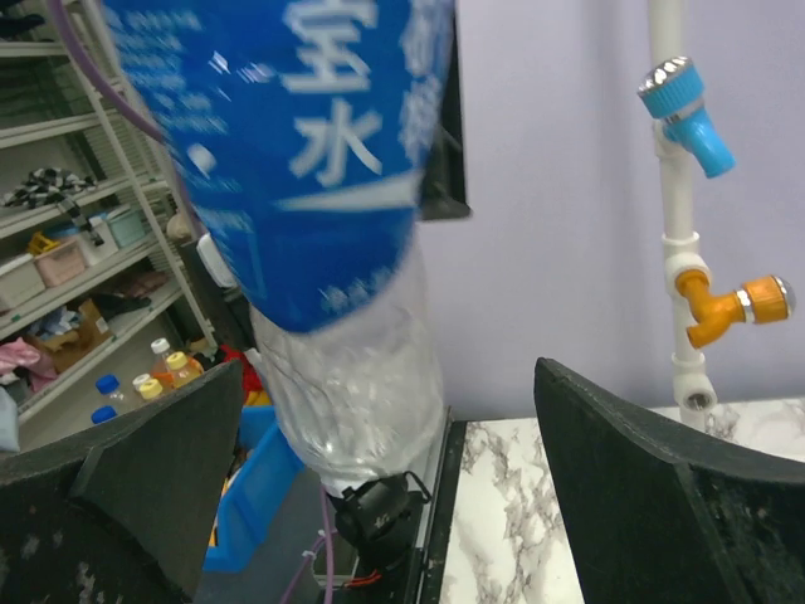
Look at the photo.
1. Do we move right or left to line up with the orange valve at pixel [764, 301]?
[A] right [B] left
[A]
